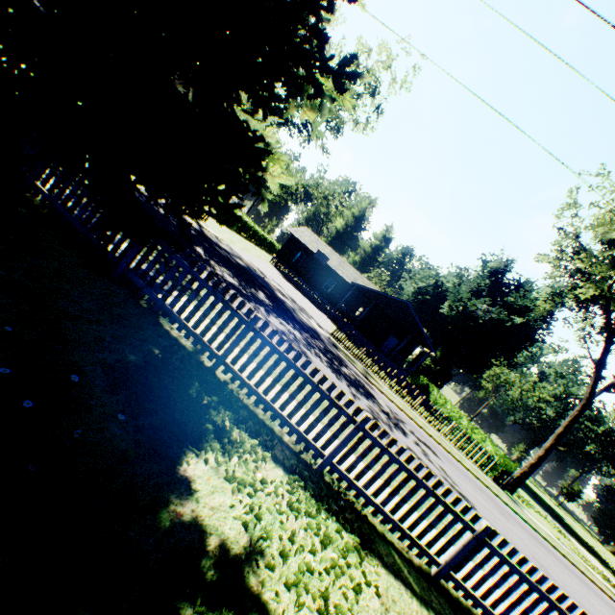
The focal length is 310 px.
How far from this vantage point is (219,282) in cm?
545

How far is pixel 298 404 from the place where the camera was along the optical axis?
5.31 meters

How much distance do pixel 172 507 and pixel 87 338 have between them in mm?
2320

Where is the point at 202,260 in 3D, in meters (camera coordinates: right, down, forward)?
(-4.10, -1.81, 11.97)

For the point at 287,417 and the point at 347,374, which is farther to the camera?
the point at 347,374

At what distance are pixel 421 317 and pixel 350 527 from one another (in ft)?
149

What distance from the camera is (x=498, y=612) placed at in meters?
4.96

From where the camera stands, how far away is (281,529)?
11.6ft

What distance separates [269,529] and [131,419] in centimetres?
190

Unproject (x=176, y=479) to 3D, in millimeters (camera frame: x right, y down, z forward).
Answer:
(-1320, 1726, 3094)

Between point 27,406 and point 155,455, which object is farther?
point 155,455

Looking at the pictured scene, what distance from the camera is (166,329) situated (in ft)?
18.0

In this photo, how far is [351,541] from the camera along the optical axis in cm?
430

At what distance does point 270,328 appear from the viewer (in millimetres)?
11023

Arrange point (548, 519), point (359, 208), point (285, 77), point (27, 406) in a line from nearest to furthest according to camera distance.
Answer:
1. point (27, 406)
2. point (285, 77)
3. point (548, 519)
4. point (359, 208)

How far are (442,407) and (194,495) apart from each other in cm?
3269

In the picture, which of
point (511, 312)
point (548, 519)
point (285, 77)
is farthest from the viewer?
point (511, 312)

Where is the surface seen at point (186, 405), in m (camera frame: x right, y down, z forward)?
(-1.61, 1.30, 4.10)

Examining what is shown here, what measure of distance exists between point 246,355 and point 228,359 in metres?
0.92

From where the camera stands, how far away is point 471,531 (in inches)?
195

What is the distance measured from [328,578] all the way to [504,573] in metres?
3.50

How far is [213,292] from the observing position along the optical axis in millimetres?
5426

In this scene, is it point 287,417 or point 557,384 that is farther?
point 557,384
